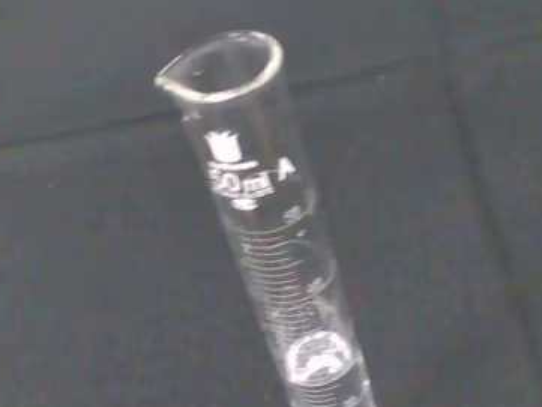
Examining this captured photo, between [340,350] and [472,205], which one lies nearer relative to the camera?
[340,350]

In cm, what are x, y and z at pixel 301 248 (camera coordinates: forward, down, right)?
(24.2, 1.2, 0.8)

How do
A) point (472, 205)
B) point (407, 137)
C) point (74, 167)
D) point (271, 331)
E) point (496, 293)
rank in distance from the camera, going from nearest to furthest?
point (271, 331)
point (496, 293)
point (472, 205)
point (407, 137)
point (74, 167)

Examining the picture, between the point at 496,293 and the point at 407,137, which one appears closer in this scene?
the point at 496,293

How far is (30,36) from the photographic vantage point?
666 millimetres

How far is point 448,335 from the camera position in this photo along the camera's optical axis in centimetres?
38.9

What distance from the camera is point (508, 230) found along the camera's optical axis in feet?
1.39

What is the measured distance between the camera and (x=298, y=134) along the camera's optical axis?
227 mm

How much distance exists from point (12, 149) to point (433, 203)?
0.27 meters

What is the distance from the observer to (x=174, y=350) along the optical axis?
0.42 m

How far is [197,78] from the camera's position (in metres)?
0.22

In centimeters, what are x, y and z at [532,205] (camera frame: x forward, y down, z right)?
(43.3, 0.1, 12.3)

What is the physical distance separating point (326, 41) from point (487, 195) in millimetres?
177

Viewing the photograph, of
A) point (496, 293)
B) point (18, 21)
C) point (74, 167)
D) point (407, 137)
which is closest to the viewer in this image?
point (496, 293)

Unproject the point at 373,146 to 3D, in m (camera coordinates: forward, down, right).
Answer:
(0.491, -0.031, 0.055)

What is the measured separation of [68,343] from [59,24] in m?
0.31

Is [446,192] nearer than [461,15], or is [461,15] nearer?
[446,192]

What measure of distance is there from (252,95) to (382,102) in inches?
12.50

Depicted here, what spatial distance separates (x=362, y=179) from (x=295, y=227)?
0.792 feet

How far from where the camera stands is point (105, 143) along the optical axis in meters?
0.55

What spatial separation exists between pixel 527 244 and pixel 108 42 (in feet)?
1.12

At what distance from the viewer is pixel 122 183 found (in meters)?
0.52

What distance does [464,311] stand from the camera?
39.6cm
